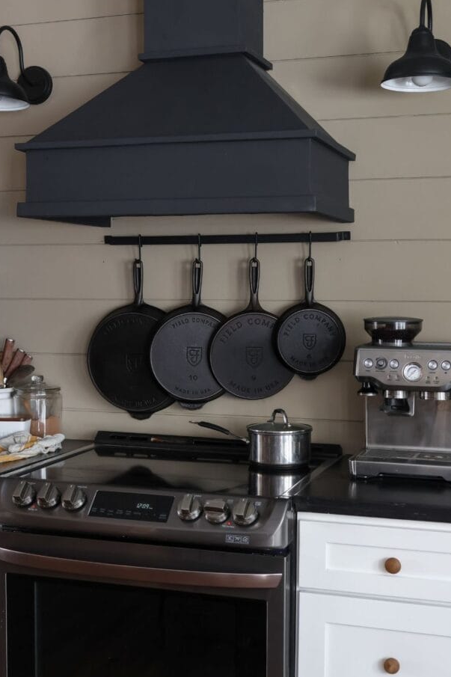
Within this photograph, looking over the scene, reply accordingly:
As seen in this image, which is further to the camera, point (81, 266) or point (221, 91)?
point (81, 266)

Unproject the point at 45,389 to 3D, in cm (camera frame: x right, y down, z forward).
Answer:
(-59, 17, 305)

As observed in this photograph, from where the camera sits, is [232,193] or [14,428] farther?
[14,428]

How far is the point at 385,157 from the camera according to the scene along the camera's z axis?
9.23 ft

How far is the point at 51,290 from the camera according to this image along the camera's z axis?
3.17 m

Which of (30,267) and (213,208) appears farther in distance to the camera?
(30,267)

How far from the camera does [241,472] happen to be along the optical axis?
265 cm

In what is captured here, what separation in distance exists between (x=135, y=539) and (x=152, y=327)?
2.89ft

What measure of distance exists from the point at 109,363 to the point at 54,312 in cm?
28

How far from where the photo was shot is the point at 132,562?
2.34m

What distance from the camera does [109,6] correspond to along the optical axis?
304 centimetres

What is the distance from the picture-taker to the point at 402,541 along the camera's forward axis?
224cm

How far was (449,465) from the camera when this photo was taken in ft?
7.90

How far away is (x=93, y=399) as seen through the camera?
10.3ft

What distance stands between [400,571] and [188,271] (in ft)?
4.04

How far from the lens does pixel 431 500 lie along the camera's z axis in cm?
226

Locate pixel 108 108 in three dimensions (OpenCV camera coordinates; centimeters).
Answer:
(-33, -66, 265)

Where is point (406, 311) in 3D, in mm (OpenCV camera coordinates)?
(546, -81, 2817)

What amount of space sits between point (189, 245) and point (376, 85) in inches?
30.2

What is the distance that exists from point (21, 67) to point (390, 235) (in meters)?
1.35

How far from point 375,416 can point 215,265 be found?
755 mm
